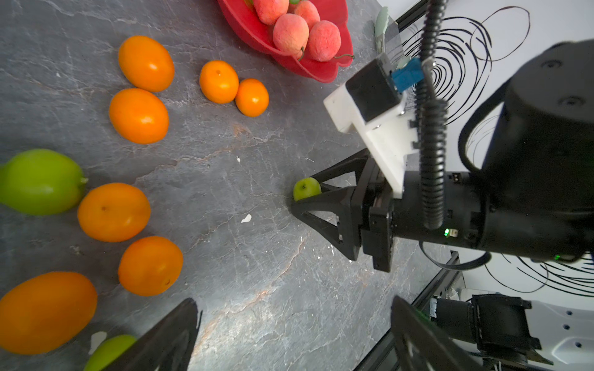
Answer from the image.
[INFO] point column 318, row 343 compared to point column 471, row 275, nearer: Point column 318, row 343.
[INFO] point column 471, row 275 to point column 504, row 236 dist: 650 millimetres.
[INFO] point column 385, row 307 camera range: 323 millimetres.
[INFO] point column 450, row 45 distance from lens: 632 millimetres.
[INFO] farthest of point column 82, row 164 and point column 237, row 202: Point column 237, row 202.
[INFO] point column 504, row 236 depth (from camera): 138 millimetres.
